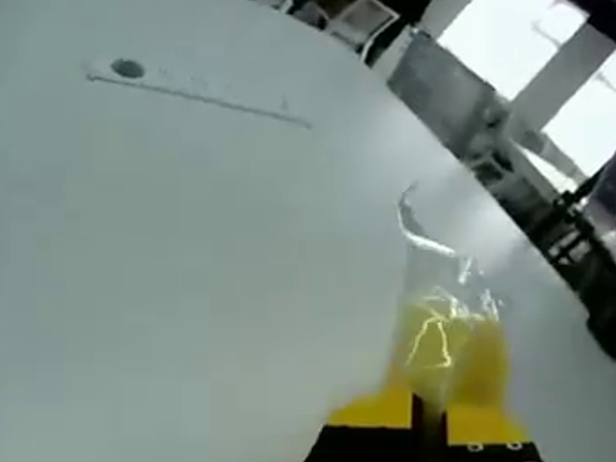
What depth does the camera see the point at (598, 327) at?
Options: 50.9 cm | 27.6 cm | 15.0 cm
50.9 cm
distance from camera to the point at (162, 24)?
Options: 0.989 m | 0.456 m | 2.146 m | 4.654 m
0.456 m
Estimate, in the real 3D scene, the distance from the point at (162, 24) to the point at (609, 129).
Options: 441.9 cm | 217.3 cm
441.9 cm
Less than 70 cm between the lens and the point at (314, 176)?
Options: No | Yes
Yes
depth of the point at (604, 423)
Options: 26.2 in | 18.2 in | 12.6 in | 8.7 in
12.6 in
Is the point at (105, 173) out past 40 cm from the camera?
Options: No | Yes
No
